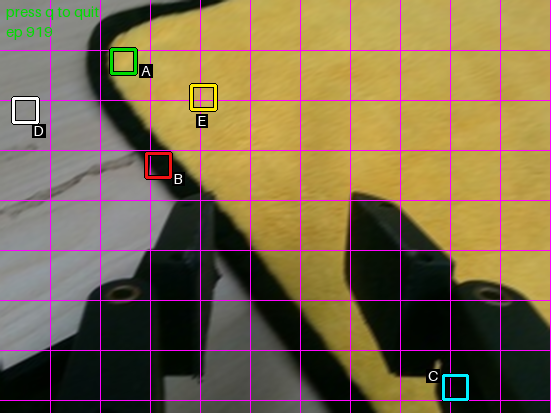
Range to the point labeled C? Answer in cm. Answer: 7.1 centimetres
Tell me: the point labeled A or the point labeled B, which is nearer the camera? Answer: The point labeled B
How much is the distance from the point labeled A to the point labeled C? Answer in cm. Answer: 17.8 centimetres
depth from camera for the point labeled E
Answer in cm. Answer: 17.7 centimetres
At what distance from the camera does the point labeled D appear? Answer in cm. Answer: 16.0 centimetres
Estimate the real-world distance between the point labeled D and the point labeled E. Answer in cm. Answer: 7.3 centimetres
